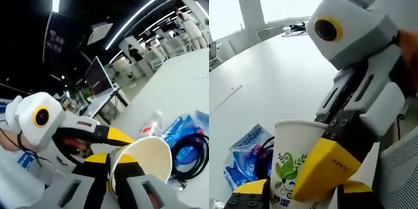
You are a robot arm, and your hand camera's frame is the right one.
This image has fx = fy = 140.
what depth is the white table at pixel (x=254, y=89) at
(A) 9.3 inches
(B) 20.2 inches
B

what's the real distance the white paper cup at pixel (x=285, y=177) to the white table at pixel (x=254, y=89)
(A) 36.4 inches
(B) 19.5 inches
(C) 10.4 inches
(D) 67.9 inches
B

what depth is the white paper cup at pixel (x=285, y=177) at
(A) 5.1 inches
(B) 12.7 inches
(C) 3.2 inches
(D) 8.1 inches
C

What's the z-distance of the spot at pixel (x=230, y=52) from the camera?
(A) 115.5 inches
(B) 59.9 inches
A

